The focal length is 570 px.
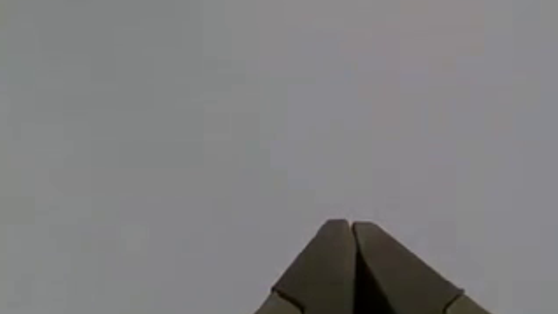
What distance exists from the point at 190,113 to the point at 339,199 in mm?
88

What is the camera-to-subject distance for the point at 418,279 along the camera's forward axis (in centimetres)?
7.8

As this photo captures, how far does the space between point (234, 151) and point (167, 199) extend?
0.038 metres

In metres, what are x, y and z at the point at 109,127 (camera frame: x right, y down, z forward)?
(-0.086, -0.015, 0.290)

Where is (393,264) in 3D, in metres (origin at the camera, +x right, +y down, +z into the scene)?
(0.017, 0.016, 0.084)

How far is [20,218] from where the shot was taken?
28.3 centimetres

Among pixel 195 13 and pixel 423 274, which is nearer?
pixel 423 274

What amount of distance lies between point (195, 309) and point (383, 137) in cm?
11.1

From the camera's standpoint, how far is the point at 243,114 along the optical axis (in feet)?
0.901

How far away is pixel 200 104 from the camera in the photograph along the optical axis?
28.2 cm

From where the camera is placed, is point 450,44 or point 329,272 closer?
point 329,272

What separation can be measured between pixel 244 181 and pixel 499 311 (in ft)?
0.394

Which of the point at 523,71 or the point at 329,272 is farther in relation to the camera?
the point at 523,71

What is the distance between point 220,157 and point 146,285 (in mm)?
67

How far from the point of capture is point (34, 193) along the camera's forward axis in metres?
0.287

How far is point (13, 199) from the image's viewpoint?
0.947 ft

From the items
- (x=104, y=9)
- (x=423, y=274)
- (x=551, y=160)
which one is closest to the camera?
(x=423, y=274)

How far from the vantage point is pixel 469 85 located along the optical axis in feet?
0.828

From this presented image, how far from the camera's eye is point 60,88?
12.07 inches

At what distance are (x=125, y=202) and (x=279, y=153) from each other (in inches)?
3.07

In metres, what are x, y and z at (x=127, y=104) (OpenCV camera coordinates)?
(-0.078, -0.027, 0.293)

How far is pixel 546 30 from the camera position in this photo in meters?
0.252

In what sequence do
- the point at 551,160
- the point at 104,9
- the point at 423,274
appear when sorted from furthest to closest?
the point at 104,9, the point at 551,160, the point at 423,274
